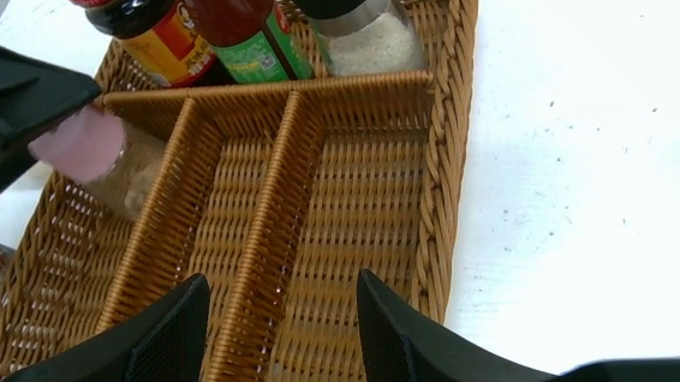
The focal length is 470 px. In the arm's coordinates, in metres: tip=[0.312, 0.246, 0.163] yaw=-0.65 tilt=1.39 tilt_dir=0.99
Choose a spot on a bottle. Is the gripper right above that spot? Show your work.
Bottle: pixel (91, 151)
Going straight down, the gripper lands at: (389, 367)
Error right in the image ≈ -0.147 m
Error up in the image ≈ 0.124 m
Image right, in the arm's axes = (cos(yaw), sin(yaw)) = (cos(-0.65), sin(-0.65)) = (0.796, -0.605)
Image up, in the arm's axes = (-sin(yaw), cos(yaw)) = (0.605, 0.796)
Move = error right × image right + error up × image up = -0.147 × (0.796, -0.605) + 0.124 × (0.605, 0.796) = (-0.042, 0.188) m
New position = tip + move = (0.312, 0.246) + (-0.042, 0.188) = (0.270, 0.434) m
Distance to move = √((-0.042)² + 0.188²) = 0.193 m
Lined up (within 0.02 m)? 0.193 ≥ 0.02, so no
